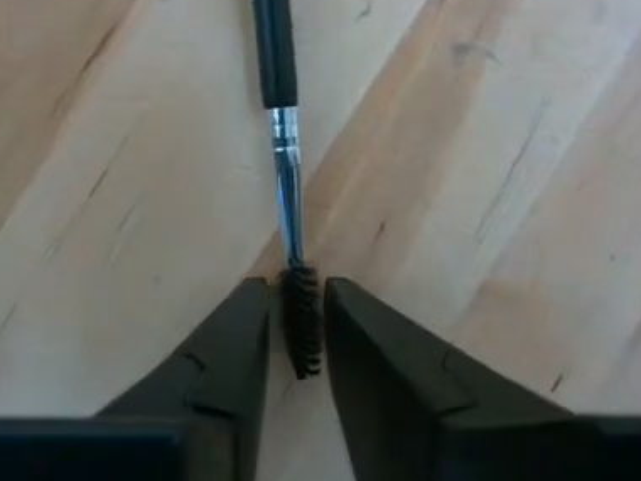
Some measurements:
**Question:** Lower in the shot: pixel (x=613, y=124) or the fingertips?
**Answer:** The fingertips.

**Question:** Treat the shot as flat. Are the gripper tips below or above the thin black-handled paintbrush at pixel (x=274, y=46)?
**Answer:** Below.

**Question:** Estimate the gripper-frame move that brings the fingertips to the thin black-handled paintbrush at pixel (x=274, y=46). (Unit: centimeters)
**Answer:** Left by 0.5 centimetres, then up by 4.8 centimetres, then forward by 0.7 centimetres.

